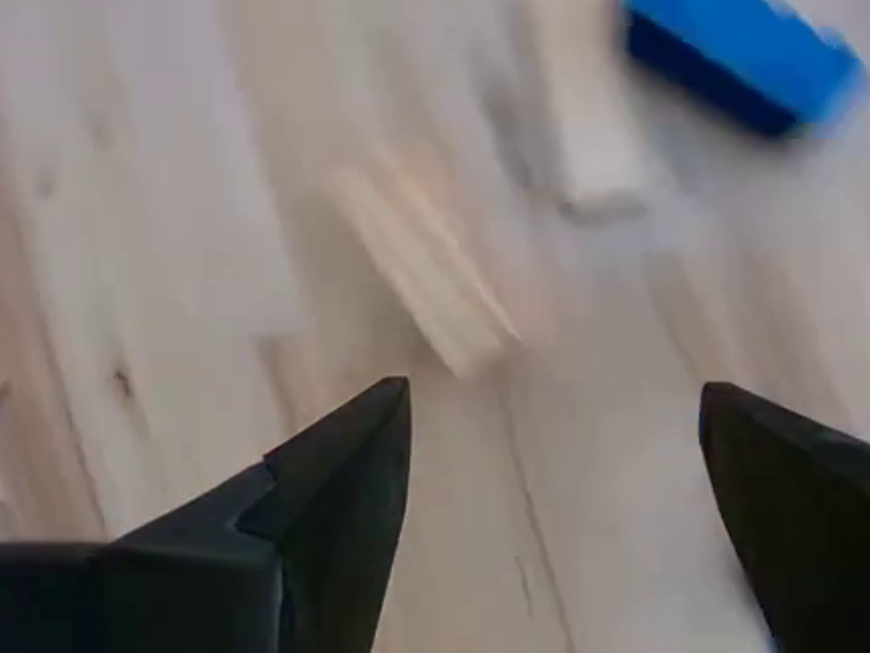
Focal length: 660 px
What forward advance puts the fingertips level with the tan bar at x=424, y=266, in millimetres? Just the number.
107
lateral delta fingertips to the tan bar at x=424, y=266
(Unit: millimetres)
left 35
